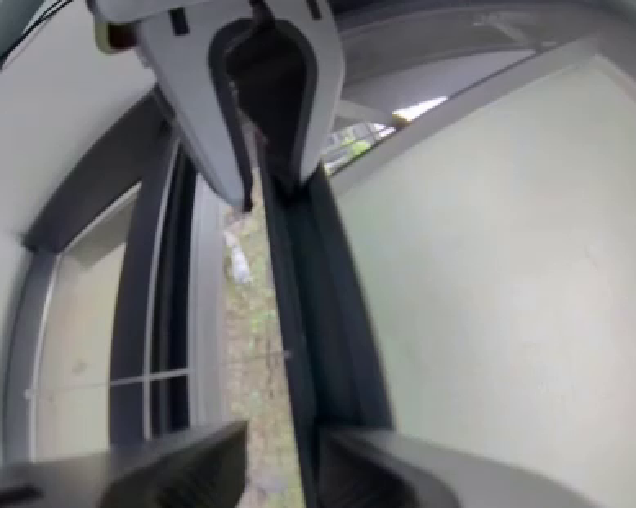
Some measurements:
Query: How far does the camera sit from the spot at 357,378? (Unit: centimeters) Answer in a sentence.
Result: Relative to the camera, the spot at 357,378 sits at a depth of 10.2cm.
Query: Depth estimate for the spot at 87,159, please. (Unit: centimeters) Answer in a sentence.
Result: The spot at 87,159 sits 37.7cm from the camera.
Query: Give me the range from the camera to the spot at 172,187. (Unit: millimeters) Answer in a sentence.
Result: The z-distance from the camera to the spot at 172,187 is 222mm.
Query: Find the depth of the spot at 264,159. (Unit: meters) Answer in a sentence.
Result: The distance from the camera to the spot at 264,159 is 0.157m.
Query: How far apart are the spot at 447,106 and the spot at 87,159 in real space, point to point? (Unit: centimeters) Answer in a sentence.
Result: The spot at 447,106 and the spot at 87,159 sit about 70.8cm from each other.
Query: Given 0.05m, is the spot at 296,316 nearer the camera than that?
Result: Nope
